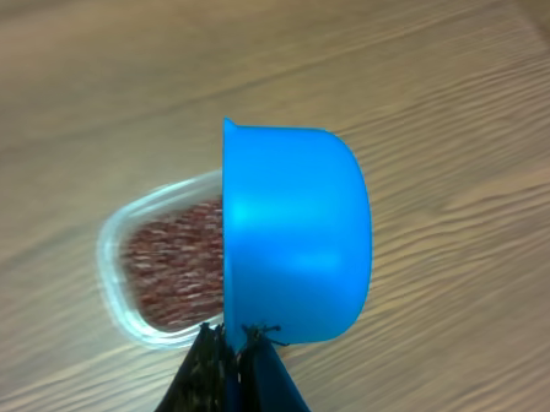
The camera is separated from the surface at (388,198) by 43 cm.
Measured in 3D, the distance from the surface at (135,184) to the surface at (388,198) is 26 cm.
The surface at (491,243) sits 43 cm from the camera.
